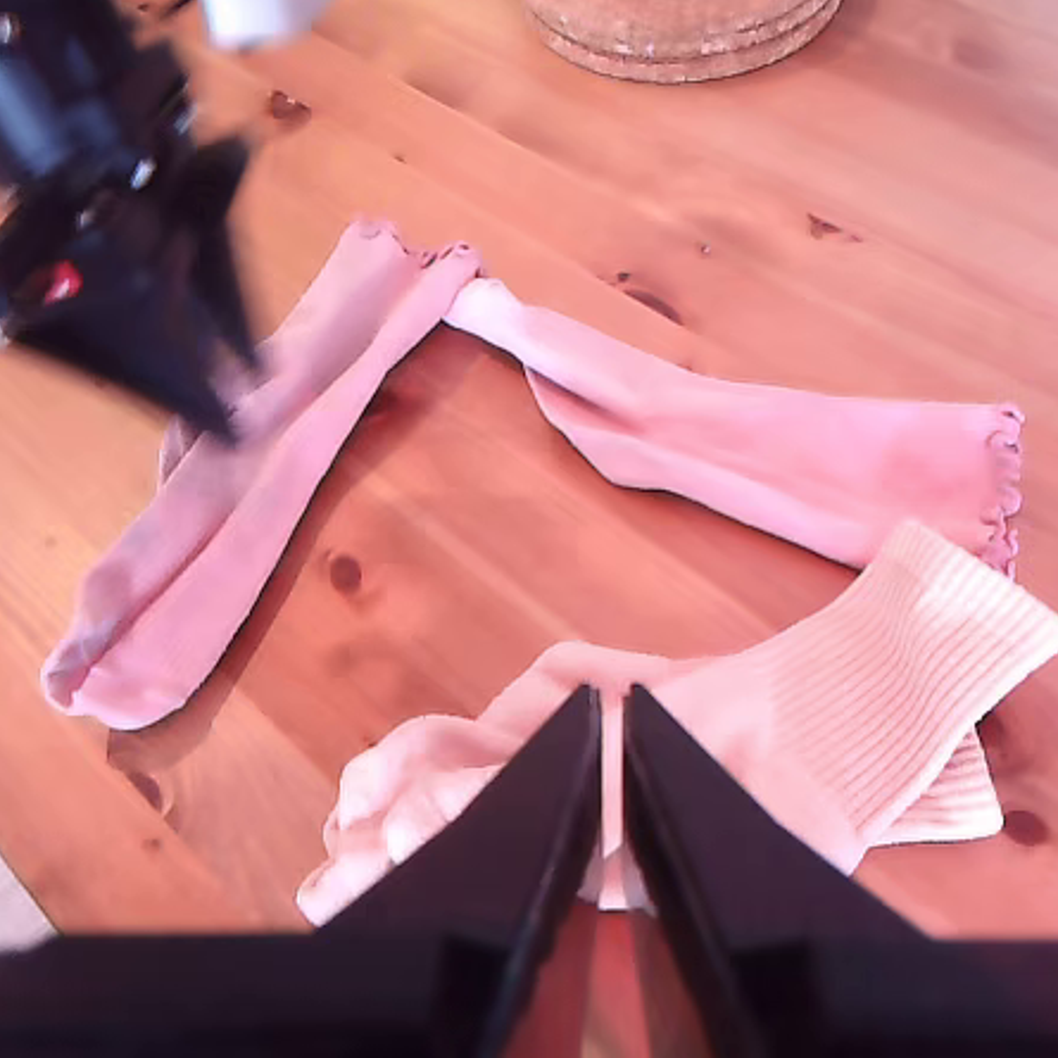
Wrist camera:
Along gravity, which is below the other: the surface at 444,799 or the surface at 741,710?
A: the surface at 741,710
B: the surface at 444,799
A
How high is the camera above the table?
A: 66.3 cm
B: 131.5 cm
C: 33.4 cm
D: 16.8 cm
C
